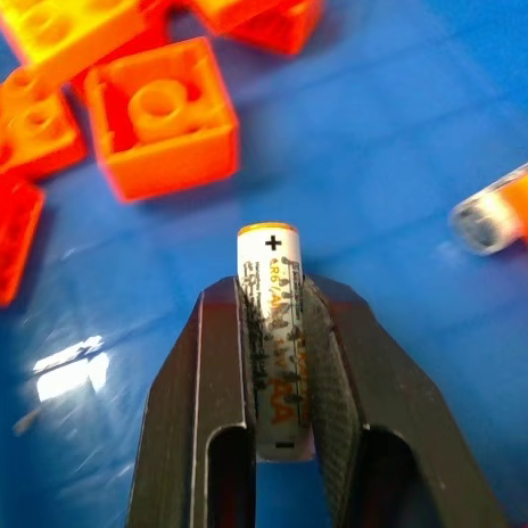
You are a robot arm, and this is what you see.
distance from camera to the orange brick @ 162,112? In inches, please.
The camera is 4.6 in from the orange brick @ 162,112.

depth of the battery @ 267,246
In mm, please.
96 mm from the camera.

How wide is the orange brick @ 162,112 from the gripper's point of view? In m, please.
Something like 0.034 m.

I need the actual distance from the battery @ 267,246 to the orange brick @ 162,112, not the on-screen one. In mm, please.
Somewhere around 47 mm.

